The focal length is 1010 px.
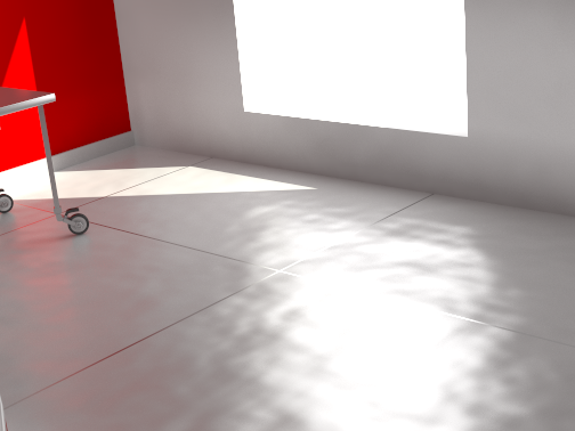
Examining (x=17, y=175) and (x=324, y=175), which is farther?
(x=17, y=175)

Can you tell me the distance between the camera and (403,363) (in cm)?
326

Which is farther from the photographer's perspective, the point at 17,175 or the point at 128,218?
the point at 17,175

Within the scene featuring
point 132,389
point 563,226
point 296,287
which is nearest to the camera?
point 132,389

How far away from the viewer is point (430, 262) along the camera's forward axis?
4042 mm

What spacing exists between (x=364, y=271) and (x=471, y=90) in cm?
108

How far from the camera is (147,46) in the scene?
19.4ft

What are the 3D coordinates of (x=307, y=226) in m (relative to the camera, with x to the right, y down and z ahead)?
(0.09, 0.05, 4.57)

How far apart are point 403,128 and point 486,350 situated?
1.80m

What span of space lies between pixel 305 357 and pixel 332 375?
16 cm

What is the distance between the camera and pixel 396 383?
3137 mm

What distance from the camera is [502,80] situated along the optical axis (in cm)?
443

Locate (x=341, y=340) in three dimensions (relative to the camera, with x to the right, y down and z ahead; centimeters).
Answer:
(18, 42, 345)

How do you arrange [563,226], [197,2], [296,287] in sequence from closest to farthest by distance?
1. [296,287]
2. [563,226]
3. [197,2]

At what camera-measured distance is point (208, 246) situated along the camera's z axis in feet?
14.5

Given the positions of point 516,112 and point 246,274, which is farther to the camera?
point 516,112

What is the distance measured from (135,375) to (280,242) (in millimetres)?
1250

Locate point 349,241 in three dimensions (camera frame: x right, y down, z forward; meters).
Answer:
(0.26, 0.11, 4.35)

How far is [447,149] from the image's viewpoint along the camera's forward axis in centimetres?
473

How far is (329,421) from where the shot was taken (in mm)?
2955

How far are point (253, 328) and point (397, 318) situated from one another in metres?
0.51

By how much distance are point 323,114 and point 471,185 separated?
0.97 metres

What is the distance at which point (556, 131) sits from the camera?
433 centimetres
